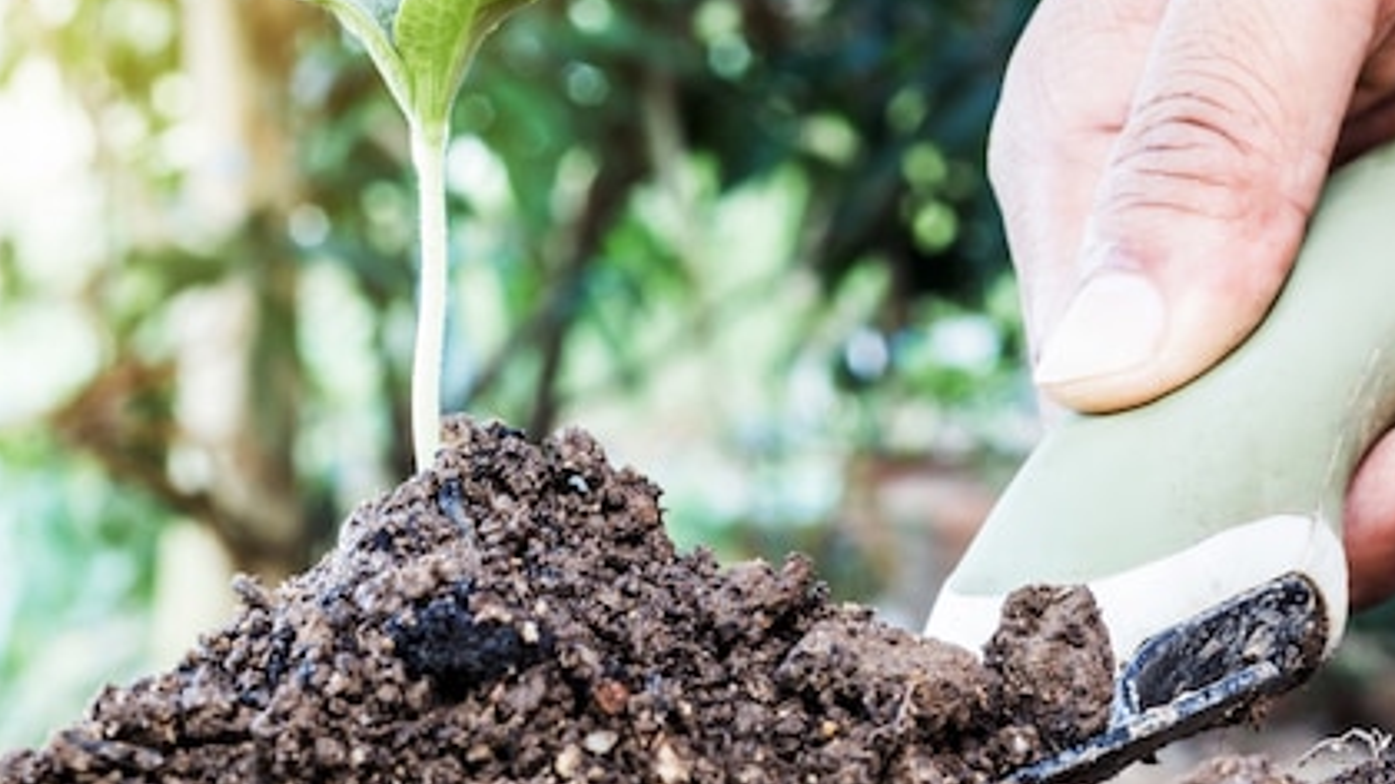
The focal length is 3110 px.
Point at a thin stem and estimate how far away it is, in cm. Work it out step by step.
Position in the image: (430, 294)
Edges: (426, 470), (433, 127)
Size in the image = sqrt((433 - 426)**2 + (470 - 127)**2) = 343 px
Real size ~ 3.8 cm
Distance from the camera = focal length * real size / size in the image = 3110 * 3.8 / 343 = 34.5 cm
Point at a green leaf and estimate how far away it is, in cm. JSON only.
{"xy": [460, 14], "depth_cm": 33.4}
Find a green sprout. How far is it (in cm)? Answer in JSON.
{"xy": [430, 88], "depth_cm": 34.1}
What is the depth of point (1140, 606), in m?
0.346
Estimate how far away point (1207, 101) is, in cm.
41.7
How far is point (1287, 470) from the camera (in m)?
0.365
